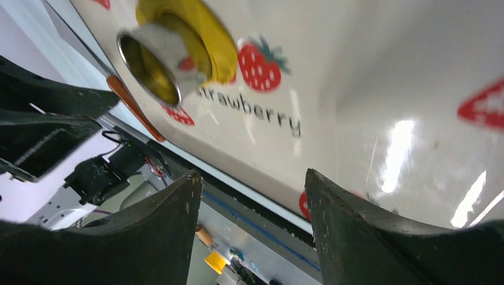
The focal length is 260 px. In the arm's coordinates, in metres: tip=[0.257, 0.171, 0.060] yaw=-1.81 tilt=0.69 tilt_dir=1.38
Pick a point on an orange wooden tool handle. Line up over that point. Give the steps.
Orange wooden tool handle: at (114, 82)
Where the gripper would land: (296, 127)
Offset right in the image ≈ -0.279 m
Offset up in the image ≈ -0.099 m, ignoring height (the point only appears above the landing spot because of the viewpoint)
Image right, in the arm's axes = (cos(yaw), sin(yaw)) = (cos(-1.81), sin(-1.81)) = (-0.237, -0.972)
Image up, in the arm's axes = (-sin(yaw), cos(yaw)) = (0.972, -0.237)
Move = offset right × image right + offset up × image up = -0.279 × (-0.237, -0.972) + (-0.099) × (0.972, -0.237) = (-0.030, 0.295) m
Target = tip + move = (0.257, 0.171) + (-0.030, 0.295) = (0.227, 0.466) m
Distance to move = √((-0.030)² + 0.295²) = 0.297 m
Lined up to begin with (within 0.02 m)? 0.297 ≥ 0.02, so no
